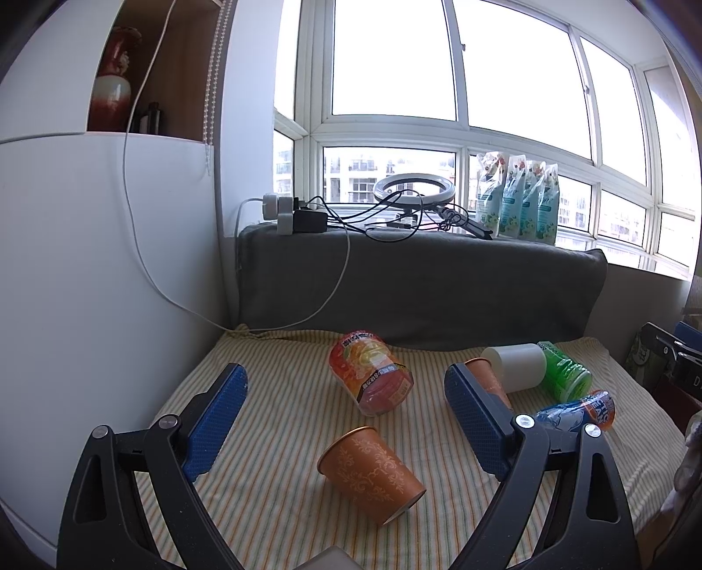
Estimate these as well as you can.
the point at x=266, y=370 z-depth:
40 cm
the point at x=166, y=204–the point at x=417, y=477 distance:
51 cm
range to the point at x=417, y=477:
23 cm
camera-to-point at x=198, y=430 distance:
7 cm
